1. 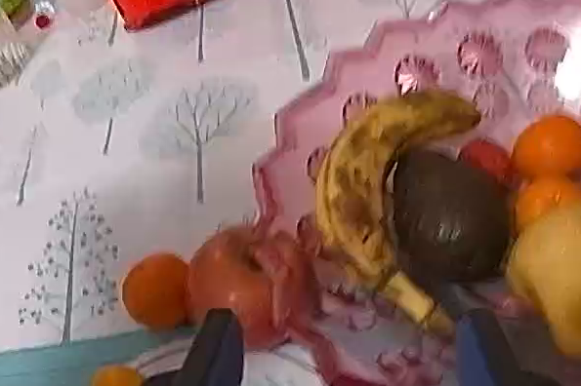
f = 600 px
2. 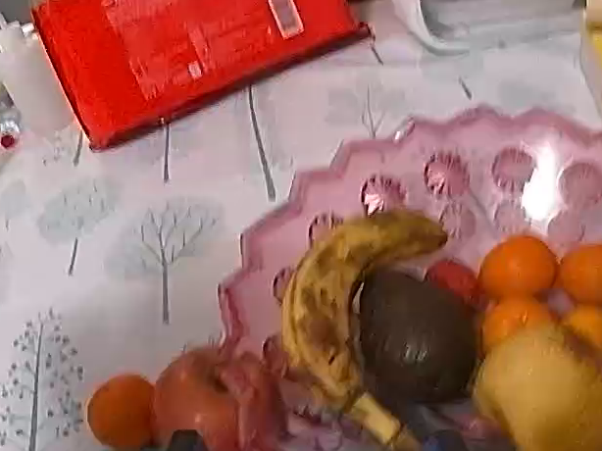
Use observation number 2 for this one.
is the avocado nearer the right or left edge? right
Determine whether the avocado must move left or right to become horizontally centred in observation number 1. left
